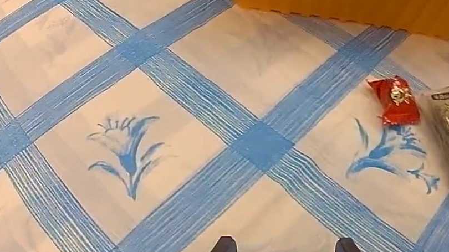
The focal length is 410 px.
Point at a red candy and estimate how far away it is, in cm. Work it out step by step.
Pixel: (394, 93)
Opposite edges: (387, 78), (403, 124)
Span in pixels = √((403 − 387)² + (124 − 78)²) = 49 px
True span ≈ 3.2 cm
Depth = focal length × true span / span in pixels = 410 × 3.2 / 49 = 26.8 cm
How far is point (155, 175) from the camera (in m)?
0.227
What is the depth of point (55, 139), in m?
0.230
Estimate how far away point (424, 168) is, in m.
0.253
